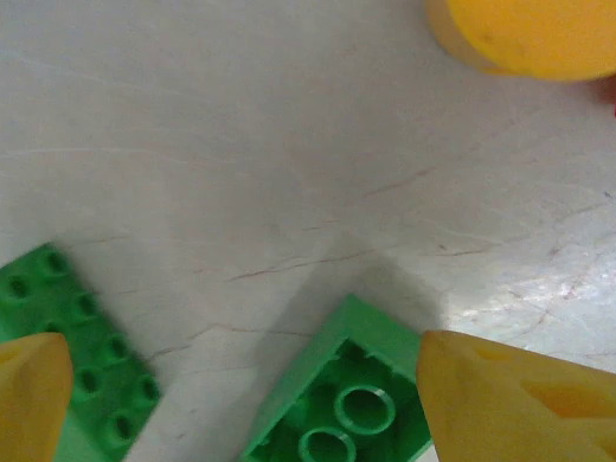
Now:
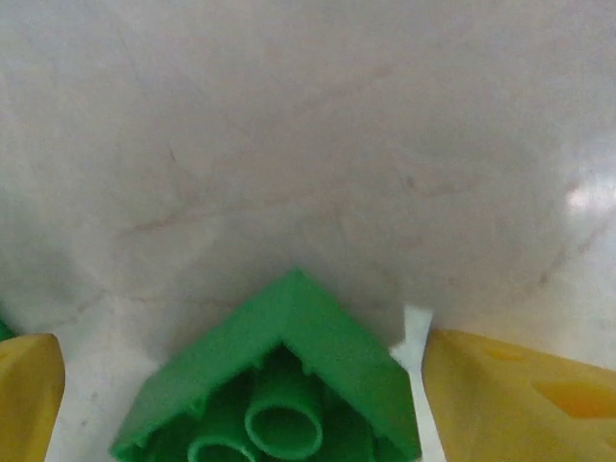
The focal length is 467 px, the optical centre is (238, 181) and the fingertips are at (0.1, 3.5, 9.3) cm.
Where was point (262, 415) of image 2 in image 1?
[348, 399]
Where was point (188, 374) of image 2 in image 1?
[290, 380]
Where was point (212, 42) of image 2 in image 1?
[308, 150]
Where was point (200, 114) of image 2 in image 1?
[297, 196]
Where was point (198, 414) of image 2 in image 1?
[303, 405]
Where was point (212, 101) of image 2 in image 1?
[306, 188]
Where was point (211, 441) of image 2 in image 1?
[315, 431]
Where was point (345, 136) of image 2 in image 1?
[396, 214]
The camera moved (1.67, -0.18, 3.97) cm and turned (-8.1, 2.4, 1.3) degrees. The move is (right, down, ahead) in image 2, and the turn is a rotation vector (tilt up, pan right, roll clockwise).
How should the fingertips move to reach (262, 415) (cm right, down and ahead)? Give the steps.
Same point in image 1: (348, 399)
Lens distortion: small
Without the rotation = (348, 399) rotated by (8.1, -2.4, -1.3) degrees = (326, 319)
Shift in y = 319 - 415 = -96 px
Pixels from centre = 319 - 181 = 138 px
Depth = (focal length * move down - pixels from centre * move ahead) / shift = (467 * (-0.18) - 138 * 3.97) / (-96) = (-84.06 - 547.86) / (-96) = -631.92 / (-96) = 6.6 cm
Right of the camera = (x - centre x) * depth / focal length = (262 - 238) * 6.6 / 467 = 0.3 cm
Down from the camera = (y - centre y) * depth / focal length = (415 - 181) * 6.6 / 467 = 3.3 cm
From the fingertips = (right, down, depth) - fingertips = (0.3, 3.3, 6.6) - (0.1, 3.5, 9.3) = (0.2, -0.2, -2.7) cm
Would closing now pinch that exact spot? maybe
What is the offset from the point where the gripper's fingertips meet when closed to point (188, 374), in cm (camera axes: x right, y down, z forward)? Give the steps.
Same point in image 1: (290, 380)
Lens distortion: small
Without the rotation = (290, 380) rotated by (8.1, -2.4, -1.3) degrees = (272, 304)
Shift in x = 272 - 188 = 84 px
Pixels from centre = 272 - 238 = 34 px
Depth = (focal length * move right - pixels from centre * move ahead) / shift = (467 * 1.67 - 34 * 3.97) / 84 = (779.89 - 134.98) / 84 = 644.91 / 84 = 7.7 cm
Right of the camera = (x - centre x) * depth / focal length = (188 - 238) * 7.7 / 467 = -0.8 cm
Down from the camera = (y - centre y) * depth / focal length = (374 - 181) * 7.7 / 467 = 3.2 cm
From the fingertips = (right, down, depth) - fingertips = (-0.8, 3.2, 7.7) - (0.1, 3.5, 9.3) = (-0.9, -0.3, -1.6) cm
Would closing now pinch that exact spot? yes
